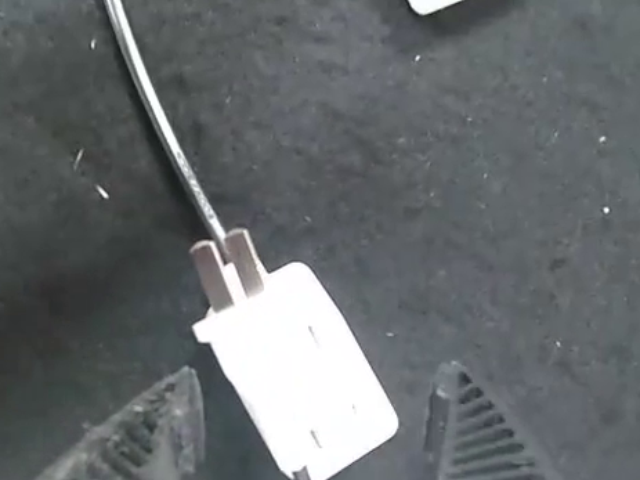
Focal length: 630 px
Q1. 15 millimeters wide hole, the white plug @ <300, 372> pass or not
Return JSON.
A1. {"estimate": false}

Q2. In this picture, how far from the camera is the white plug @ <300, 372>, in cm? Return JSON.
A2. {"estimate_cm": 14.8}

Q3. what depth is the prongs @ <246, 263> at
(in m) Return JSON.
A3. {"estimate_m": 0.145}

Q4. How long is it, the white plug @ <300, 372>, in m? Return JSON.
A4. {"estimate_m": 0.057}

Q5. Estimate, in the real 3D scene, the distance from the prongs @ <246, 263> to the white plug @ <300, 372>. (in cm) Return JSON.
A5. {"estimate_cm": 2.9}

